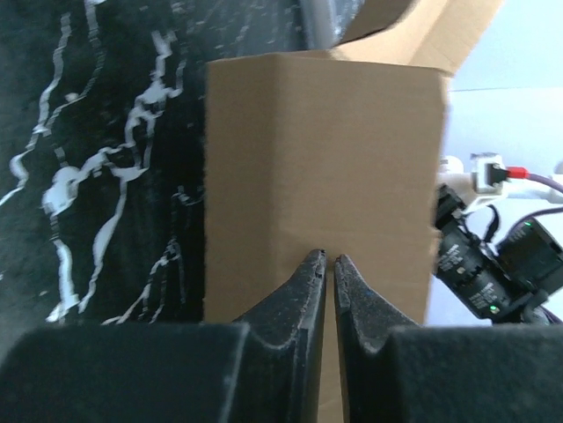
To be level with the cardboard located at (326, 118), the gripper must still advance 3.4 cm.
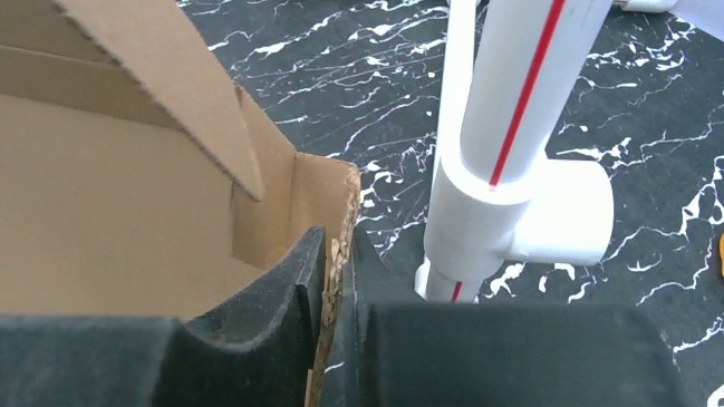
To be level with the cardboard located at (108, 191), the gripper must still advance 5.5 cm.
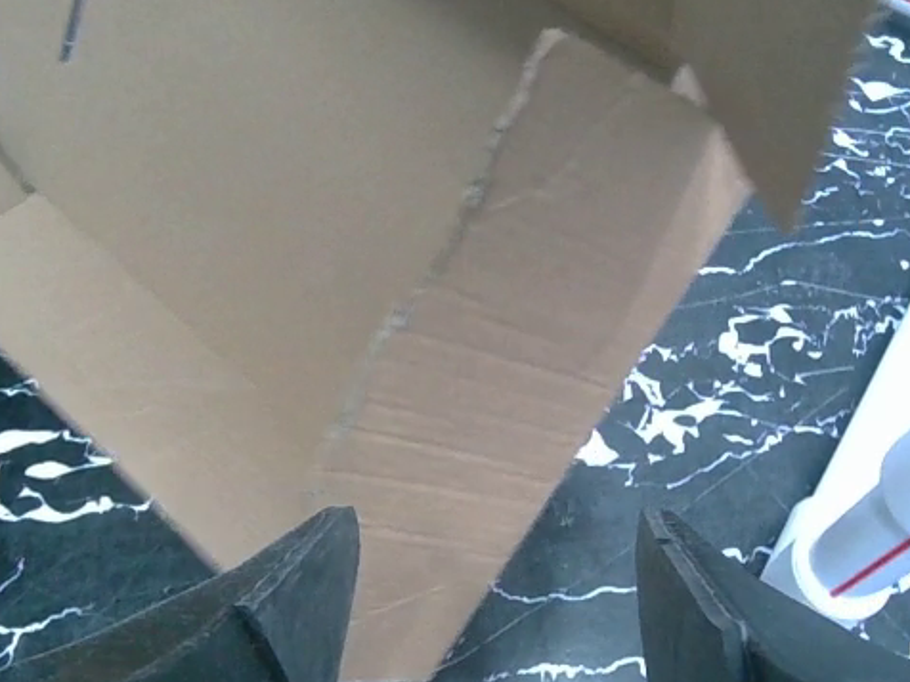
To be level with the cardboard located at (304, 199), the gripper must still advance 14.0 cm.
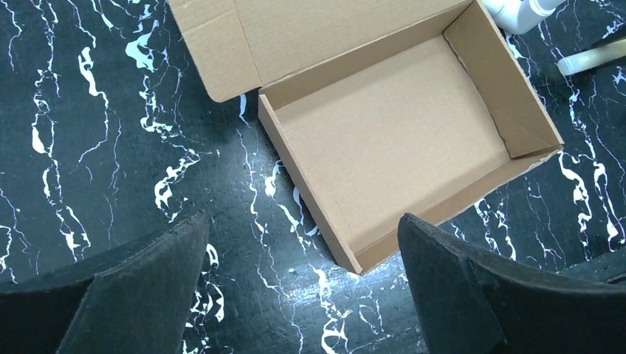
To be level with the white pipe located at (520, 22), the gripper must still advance 31.1 cm.
